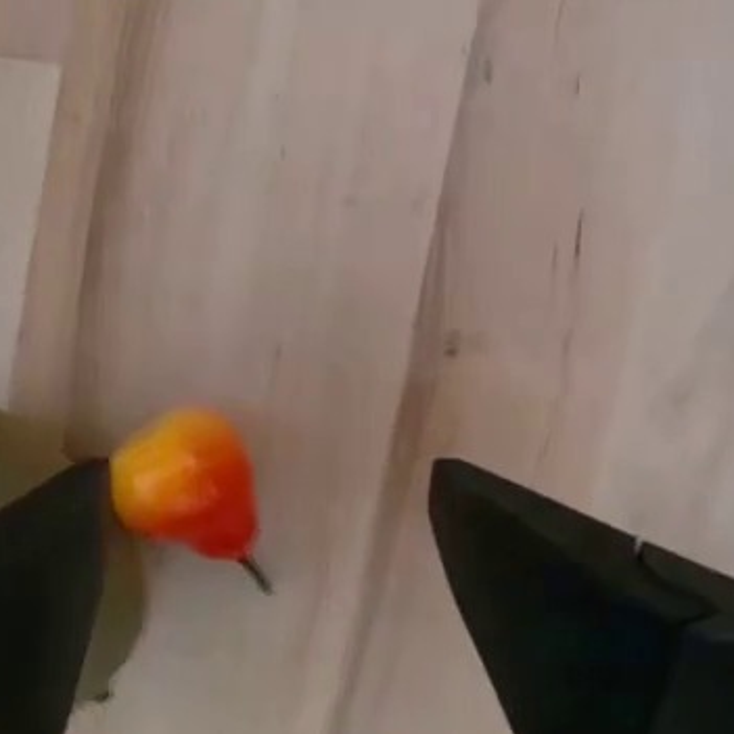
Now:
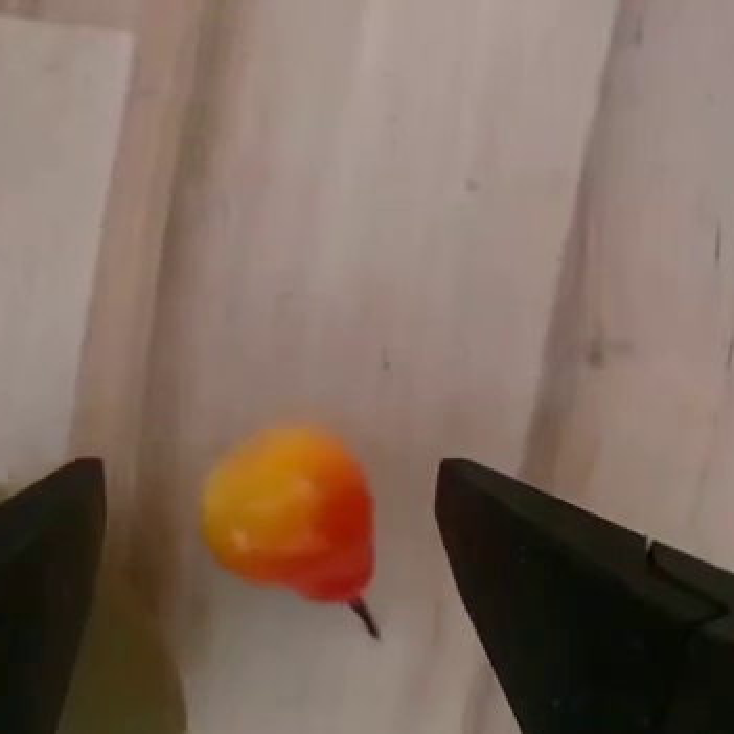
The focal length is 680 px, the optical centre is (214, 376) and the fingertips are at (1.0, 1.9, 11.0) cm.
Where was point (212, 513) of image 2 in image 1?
[119, 479]
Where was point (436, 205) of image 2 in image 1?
[318, 219]
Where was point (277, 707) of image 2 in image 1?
[182, 654]
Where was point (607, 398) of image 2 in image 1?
[463, 386]
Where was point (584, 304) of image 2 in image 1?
[443, 304]
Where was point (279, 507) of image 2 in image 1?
[180, 475]
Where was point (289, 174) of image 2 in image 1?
[194, 190]
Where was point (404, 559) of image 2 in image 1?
[293, 523]
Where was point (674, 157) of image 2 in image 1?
[519, 180]
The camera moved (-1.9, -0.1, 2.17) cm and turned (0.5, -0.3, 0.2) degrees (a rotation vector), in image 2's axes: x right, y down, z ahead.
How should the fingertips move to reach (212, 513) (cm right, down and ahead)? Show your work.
Match in image 1: (119, 479)
Lens distortion: small
Without the rotation = (119, 479) rotated by (-0.5, 0.3, -0.2) degrees = (123, 485)
Disparity in x = 123 - 212 = -89 px
Pixels from centre = 123 - 214 = -91 px
Depth = (focal length * move right - pixels from centre * move ahead) / disparity = (680 * (-1.9) - (-91) * 2.17) / (-89) = (-1292 - (-197.47)) / (-89) = -1094.53 / (-89) = 12.3 cm
Right of the camera = (x - centre x) * depth / focal length = (212 - 214) * 12.3 / 680 = 0.0 cm
Down from the camera = (y - centre y) * depth / focal length = (513 - 376) * 12.3 / 680 = 2.5 cm
From the fingertips = (right, down, depth) - fingertips = (0.0, 2.5, 12.3) - (1.0, 1.9, 11.0) = (-1.0, 0.6, 1.3) cm
Would closing now pinch that exact spot? maybe
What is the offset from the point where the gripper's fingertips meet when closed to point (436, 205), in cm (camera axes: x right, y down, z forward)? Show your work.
Match in image 1: (318, 219)
Lens distortion: small
Without the rotation = (318, 219) rotated by (-0.5, 0.3, -0.2) degrees = (321, 225)
Disparity in x = 321 - 436 = -115 px
Pixels from centre = 321 - 214 = 107 px
Depth = (focal length * move right - pixels from centre * move ahead) / disparity = (680 * (-1.9) - 107 * 2.17) / (-115) = (-1292 - 232.19) / (-115) = -1524.19 / (-115) = 13.3 cm
Right of the camera = (x - centre x) * depth / focal length = (436 - 214) * 13.3 / 680 = 4.3 cm
Down from the camera = (y - centre y) * depth / focal length = (205 - 376) * 13.3 / 680 = -3.3 cm
From the fingertips = (right, down, depth) - fingertips = (4.3, -3.3, 13.3) - (1.0, 1.9, 11.0) = (3.3, -5.2, 2.3) cm
Would closing now pinch that exact spot? no
